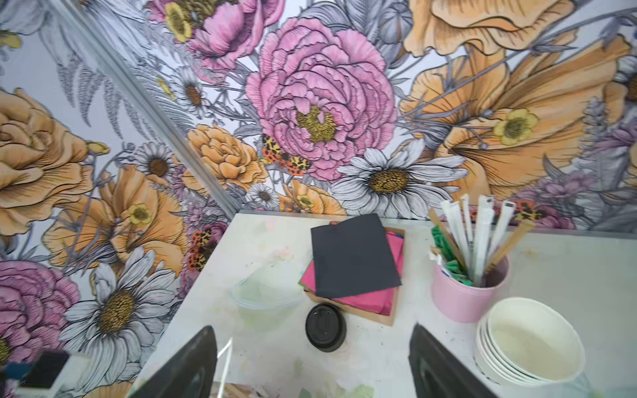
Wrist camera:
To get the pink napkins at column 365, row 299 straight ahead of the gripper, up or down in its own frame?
down
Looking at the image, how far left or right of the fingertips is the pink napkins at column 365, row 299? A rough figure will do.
0.11 metres to the right
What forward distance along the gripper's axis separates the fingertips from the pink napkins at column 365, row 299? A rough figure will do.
approximately 0.30 metres
